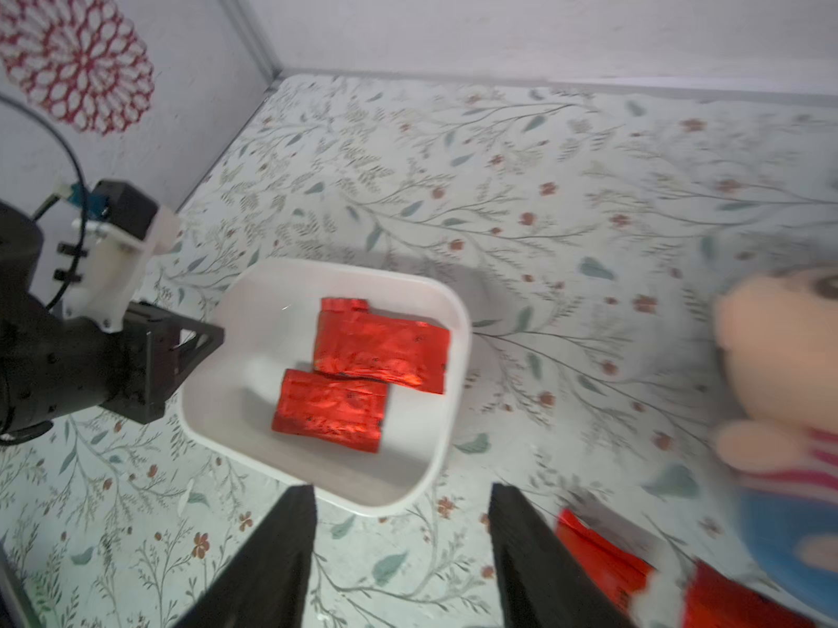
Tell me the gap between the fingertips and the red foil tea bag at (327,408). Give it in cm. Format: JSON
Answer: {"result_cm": 22.7}
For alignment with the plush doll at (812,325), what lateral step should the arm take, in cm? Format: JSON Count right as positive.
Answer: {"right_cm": 20.5}
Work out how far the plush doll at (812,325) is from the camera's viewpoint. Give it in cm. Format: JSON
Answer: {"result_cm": 17.6}
